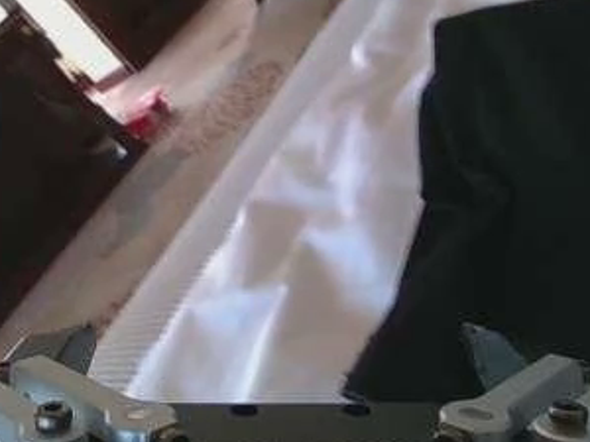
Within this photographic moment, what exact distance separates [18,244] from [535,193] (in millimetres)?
2949

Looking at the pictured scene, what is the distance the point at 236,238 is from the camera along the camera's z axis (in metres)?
0.478

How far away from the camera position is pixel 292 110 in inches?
42.63

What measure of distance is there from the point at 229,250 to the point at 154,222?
213.9cm

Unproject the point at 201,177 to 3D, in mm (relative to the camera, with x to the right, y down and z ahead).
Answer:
(-316, -147, 2586)

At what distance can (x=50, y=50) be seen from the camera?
130.55 inches

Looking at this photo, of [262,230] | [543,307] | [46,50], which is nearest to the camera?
[543,307]

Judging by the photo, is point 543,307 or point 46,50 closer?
point 543,307

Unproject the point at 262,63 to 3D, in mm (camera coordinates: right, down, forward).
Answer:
(-134, -645, 3119)

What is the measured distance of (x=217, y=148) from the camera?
2.726m

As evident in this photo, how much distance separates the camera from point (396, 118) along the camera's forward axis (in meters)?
0.447

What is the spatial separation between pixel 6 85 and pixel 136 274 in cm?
123.5

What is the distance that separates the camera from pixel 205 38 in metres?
4.256

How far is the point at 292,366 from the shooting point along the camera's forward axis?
1.153 ft

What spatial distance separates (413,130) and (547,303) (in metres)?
0.169

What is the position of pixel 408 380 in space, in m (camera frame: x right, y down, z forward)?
(0.041, 0.058, 0.290)

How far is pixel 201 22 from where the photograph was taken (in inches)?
183.41

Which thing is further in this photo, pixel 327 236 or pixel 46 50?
pixel 46 50

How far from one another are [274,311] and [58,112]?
308.0cm

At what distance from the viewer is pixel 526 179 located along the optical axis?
0.999 ft

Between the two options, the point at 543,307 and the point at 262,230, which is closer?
the point at 543,307

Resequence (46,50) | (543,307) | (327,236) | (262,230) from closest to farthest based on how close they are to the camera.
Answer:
(543,307) → (327,236) → (262,230) → (46,50)

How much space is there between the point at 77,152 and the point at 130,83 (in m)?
1.541
